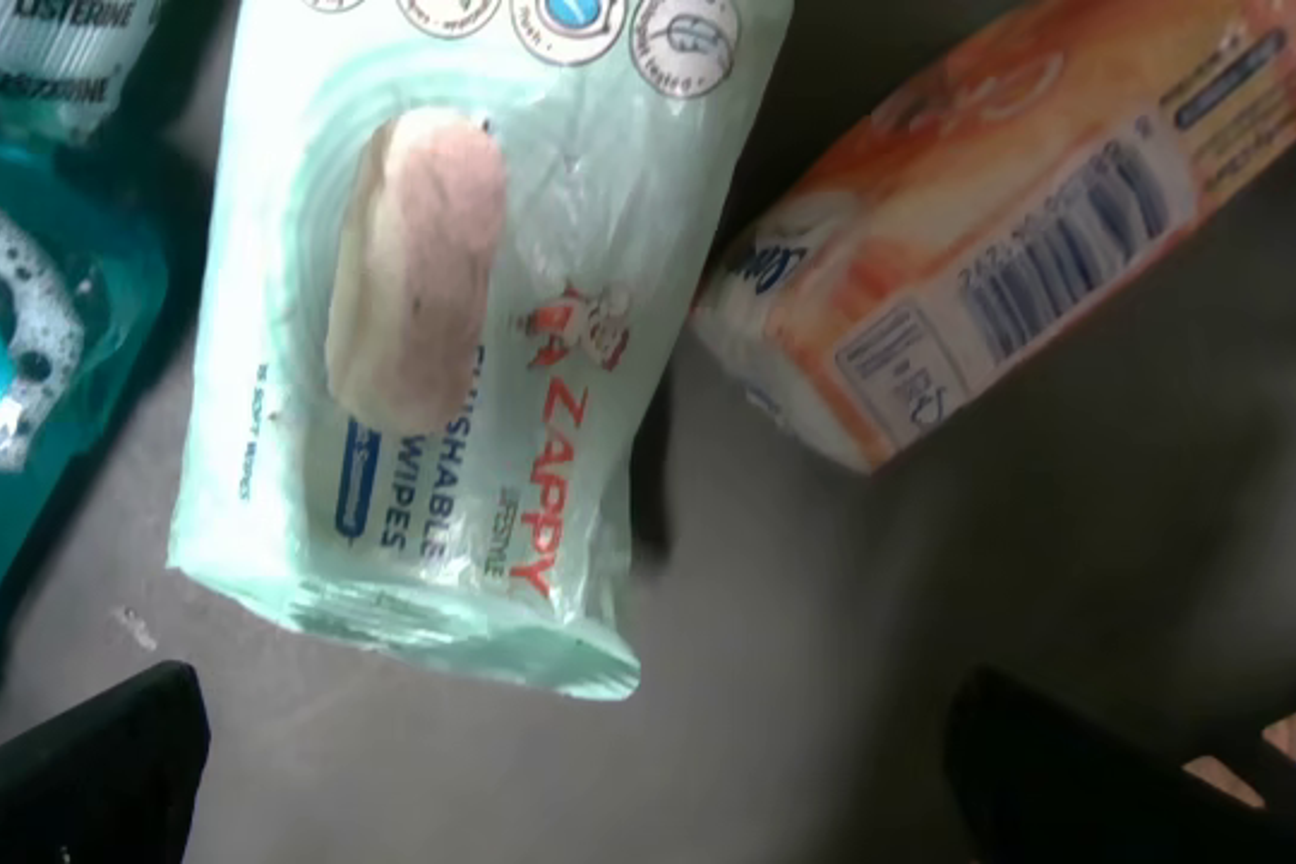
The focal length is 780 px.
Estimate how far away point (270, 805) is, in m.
0.159
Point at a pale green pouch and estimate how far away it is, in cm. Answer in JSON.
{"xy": [428, 548], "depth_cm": 11.1}
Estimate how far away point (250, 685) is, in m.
0.152
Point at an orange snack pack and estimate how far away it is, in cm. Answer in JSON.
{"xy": [1052, 157], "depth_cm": 8.9}
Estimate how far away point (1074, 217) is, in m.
0.089
